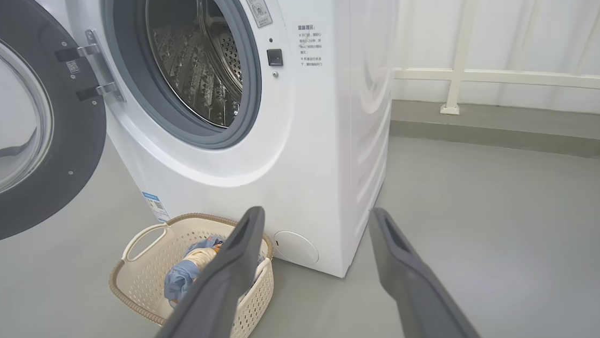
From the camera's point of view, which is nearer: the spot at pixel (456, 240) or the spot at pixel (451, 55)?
spot at pixel (456, 240)
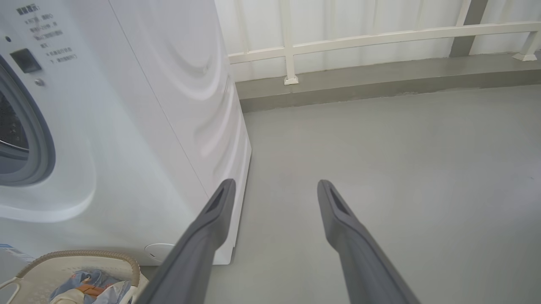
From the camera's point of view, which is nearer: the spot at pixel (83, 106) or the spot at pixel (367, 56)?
spot at pixel (83, 106)
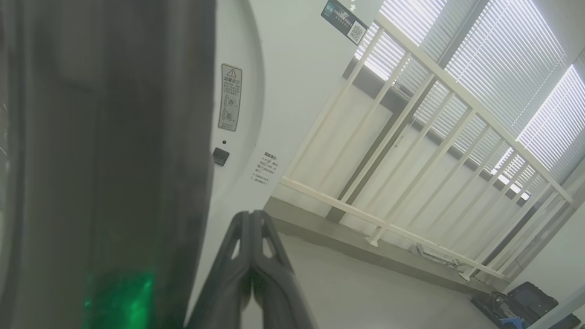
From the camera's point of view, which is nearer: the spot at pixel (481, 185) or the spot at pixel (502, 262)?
spot at pixel (481, 185)
